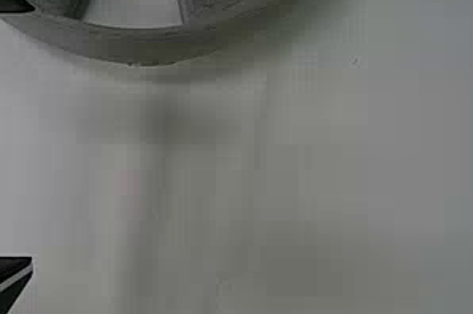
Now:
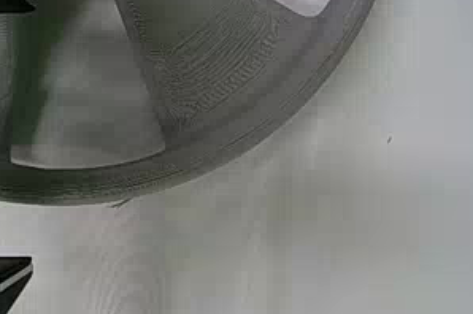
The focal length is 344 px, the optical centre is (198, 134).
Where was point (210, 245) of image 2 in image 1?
[209, 124]
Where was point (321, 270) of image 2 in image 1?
[294, 155]
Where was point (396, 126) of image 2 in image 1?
[361, 51]
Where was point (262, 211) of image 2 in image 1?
[252, 103]
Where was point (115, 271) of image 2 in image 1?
[132, 136]
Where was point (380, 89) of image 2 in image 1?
[351, 22]
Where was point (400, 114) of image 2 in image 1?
[365, 43]
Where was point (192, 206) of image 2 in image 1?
[198, 92]
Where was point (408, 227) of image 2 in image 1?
[365, 130]
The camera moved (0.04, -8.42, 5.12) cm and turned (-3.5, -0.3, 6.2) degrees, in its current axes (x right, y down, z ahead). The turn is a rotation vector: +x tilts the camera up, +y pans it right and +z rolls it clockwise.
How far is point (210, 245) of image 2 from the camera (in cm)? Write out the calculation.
Match in image 1: (209, 124)
Lens distortion: small
Without the rotation = (209, 124) rotated by (3.5, 0.3, -6.2) degrees = (209, 102)
Shift in y = 102 - 245 = -143 px
Pixels from centre = 102 - 134 = -32 px
Depth = (focal length × move down - pixels from centre × move ahead) / shift = (344 × (-8.42) - (-32) × 5.12) / (-143) = (-2896.48 - (-163.84)) / (-143) = -2732.64 / (-143) = 19.1 cm
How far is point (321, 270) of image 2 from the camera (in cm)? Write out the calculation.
Match in image 1: (294, 155)
Lens distortion: small
Without the rotation = (294, 155) rotated by (3.5, 0.3, -6.2) degrees = (296, 123)
Shift in y = 123 - 270 = -147 px
Pixels from centre = 123 - 134 = -11 px
Depth = (focal length × move down - pixels from centre × move ahead) / shift = (344 × (-8.42) - (-11) × 5.12) / (-147) = (-2896.48 - (-56.32)) / (-147) = -2840.16 / (-147) = 19.3 cm
